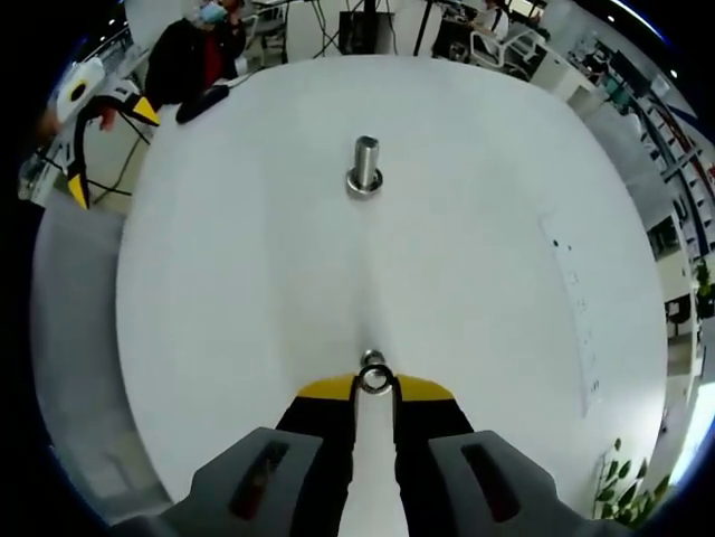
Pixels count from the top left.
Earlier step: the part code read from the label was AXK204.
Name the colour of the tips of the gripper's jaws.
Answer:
Yellow
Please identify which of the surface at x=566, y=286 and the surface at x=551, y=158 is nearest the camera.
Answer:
the surface at x=566, y=286
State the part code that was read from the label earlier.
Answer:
AXK204
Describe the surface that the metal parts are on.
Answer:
They are on a smooth white tabletop with rounded edges.
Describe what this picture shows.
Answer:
A fisheye view shows a gripper holding a small metal ring over a white table where an upright metal cylinder stands, with people and office furniture in the background.
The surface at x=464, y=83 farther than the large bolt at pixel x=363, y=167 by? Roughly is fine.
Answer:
14cm
